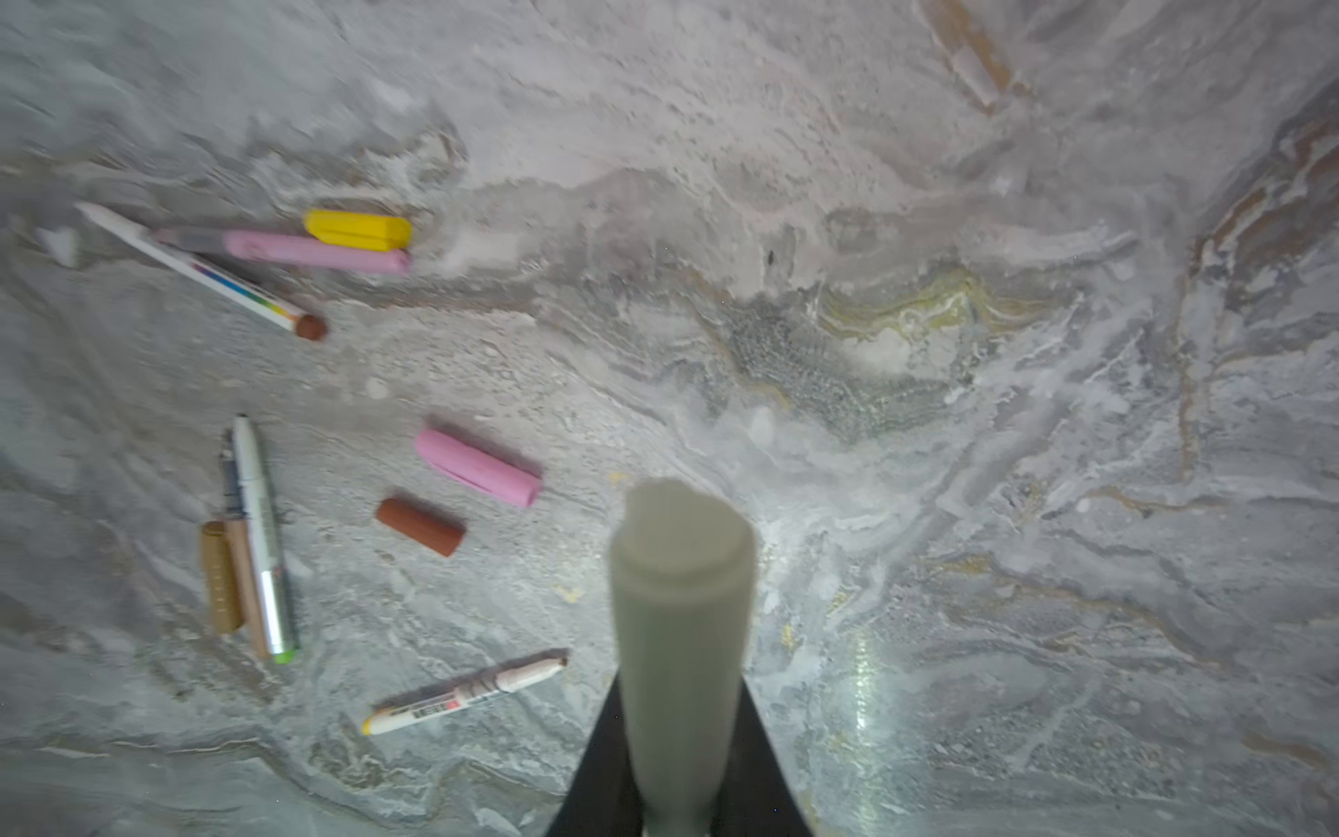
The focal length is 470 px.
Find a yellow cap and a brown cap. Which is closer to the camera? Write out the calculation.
Yellow cap: at (360, 231), depth ≈ 19.2 cm
Brown cap: at (415, 524), depth ≈ 22.1 cm
Comparison: 19.2 < 22.1
Closer to the camera: yellow cap
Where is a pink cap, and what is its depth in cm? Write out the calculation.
Location: (448, 455)
Endpoints: (415, 440), (535, 497)
Size in pixels = √((535 − 415)² + (497 − 440)²) = 133 px
Real size ≈ 6.0 cm
Distance from the camera = focal length × real size ÷ size in pixels = 470 × 6.0 ÷ 133 = 21.2 cm
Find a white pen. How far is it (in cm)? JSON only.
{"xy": [513, 678], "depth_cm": 23.3}
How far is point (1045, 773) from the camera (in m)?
0.204
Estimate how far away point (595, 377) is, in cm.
19.9
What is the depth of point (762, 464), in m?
0.195
